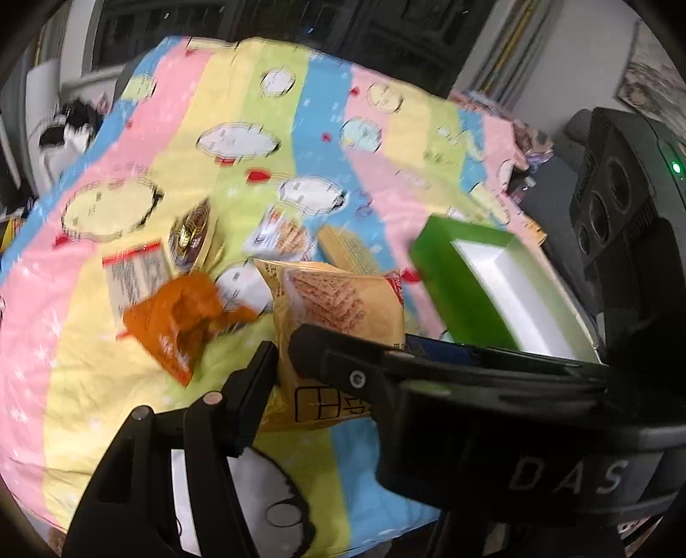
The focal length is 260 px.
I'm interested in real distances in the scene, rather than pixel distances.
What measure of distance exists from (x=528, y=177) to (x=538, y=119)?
711 millimetres

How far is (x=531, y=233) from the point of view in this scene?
656mm

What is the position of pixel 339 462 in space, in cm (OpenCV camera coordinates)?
(-0.3, 12.6, 15.0)

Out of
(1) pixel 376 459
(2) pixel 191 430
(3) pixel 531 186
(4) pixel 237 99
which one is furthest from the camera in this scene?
(3) pixel 531 186

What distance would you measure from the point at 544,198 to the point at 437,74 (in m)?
1.048

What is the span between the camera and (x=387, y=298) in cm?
11.9

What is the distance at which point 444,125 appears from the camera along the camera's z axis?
60.9 centimetres

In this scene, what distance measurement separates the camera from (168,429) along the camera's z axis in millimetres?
58

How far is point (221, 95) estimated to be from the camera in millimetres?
411

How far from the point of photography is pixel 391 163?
56.2cm

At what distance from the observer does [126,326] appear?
142mm

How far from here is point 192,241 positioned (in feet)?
0.632

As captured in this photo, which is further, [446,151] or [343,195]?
[446,151]

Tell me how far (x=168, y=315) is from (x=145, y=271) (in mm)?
90

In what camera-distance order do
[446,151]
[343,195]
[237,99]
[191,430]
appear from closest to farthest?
[191,430] → [343,195] → [237,99] → [446,151]

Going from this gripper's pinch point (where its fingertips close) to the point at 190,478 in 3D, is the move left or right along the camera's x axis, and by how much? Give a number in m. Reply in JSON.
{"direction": "left", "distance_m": 0.036}

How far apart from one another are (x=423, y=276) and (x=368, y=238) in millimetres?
85

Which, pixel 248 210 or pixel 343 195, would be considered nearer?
pixel 248 210

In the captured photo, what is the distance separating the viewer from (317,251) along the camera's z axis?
0.923ft

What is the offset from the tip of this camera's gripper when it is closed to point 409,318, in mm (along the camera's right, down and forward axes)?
(68, 3, 132)

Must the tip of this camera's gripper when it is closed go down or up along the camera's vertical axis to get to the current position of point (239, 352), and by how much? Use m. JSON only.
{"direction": "down", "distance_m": 0.020}

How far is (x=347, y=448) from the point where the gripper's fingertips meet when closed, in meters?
0.089

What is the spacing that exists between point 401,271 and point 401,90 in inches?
23.07

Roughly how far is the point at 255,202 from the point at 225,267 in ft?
0.388

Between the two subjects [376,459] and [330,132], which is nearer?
[376,459]

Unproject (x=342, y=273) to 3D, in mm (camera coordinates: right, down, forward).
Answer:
(-1, -3, 118)

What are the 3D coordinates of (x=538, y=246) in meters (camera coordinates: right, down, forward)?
(0.602, -0.106, 0.644)
